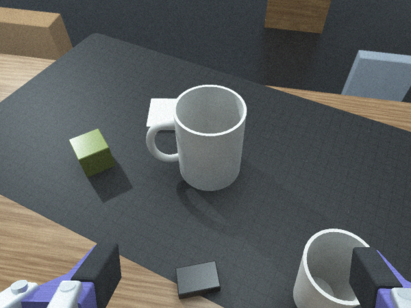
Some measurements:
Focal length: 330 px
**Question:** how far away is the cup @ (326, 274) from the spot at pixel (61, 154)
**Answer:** approx. 381 millimetres

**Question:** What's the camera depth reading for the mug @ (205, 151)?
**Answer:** approx. 373 millimetres

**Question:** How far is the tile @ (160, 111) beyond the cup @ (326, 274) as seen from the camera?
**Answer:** approx. 174 millimetres

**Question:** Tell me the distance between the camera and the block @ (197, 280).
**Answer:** approx. 349 millimetres

